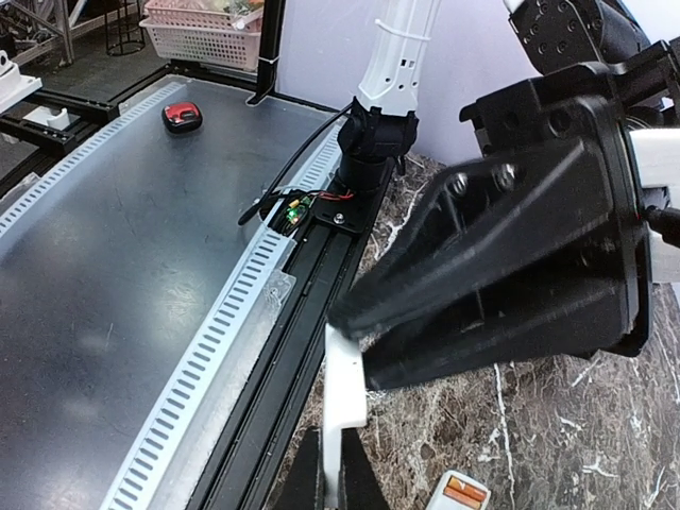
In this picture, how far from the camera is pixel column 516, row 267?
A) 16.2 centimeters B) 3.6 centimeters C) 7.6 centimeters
C)
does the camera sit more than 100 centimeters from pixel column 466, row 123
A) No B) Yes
A)
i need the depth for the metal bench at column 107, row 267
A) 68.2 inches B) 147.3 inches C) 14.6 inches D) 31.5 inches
C)
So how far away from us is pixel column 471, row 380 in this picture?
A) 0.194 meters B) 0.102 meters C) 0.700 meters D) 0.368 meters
D)
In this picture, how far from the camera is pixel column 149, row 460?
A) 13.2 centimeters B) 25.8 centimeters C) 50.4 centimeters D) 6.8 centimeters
B)
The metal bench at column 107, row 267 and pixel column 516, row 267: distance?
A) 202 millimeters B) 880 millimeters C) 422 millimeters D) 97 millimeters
C)
